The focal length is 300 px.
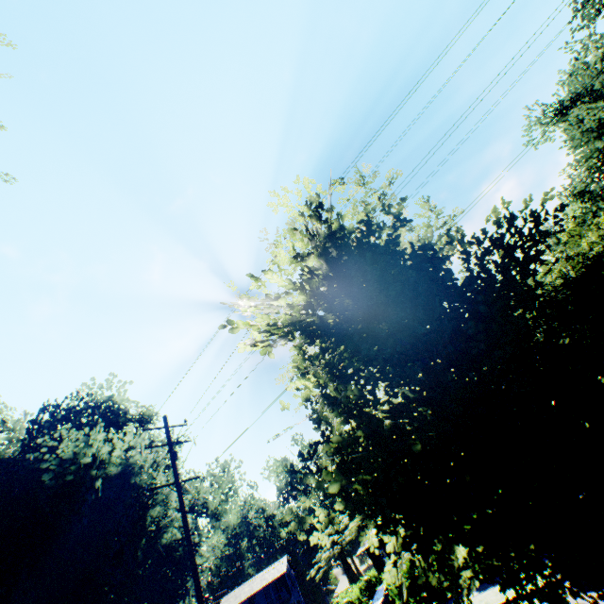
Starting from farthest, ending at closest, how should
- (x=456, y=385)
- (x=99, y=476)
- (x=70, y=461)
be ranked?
(x=99, y=476) > (x=70, y=461) > (x=456, y=385)

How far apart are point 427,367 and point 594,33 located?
58.0 m

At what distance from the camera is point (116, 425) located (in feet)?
95.3

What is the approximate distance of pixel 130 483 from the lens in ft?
66.6

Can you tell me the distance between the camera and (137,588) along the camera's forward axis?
71.2 feet

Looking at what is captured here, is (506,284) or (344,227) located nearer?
(506,284)

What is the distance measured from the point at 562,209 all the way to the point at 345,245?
7.45 ft

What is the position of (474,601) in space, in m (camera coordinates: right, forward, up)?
(7.72, 13.54, -13.43)

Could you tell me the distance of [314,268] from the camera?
13.1 feet

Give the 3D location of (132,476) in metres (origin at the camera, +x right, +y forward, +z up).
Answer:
(-11.10, 19.80, -11.41)

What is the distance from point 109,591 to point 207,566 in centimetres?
5357

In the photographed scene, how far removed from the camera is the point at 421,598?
2.49 meters

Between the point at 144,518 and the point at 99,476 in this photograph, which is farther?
the point at 144,518

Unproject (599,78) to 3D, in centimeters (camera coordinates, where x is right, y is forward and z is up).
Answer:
(3740, 3794, 2804)

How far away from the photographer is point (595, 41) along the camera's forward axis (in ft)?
119

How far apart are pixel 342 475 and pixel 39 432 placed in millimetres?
29443

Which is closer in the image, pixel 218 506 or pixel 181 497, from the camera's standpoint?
pixel 181 497

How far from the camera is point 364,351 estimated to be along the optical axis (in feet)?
9.44

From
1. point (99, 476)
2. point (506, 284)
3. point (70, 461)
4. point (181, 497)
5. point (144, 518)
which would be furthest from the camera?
point (144, 518)

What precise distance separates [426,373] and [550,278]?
5181cm

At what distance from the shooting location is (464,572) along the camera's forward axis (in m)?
3.46

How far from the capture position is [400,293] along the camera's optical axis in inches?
147

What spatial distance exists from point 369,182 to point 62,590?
31.1 metres
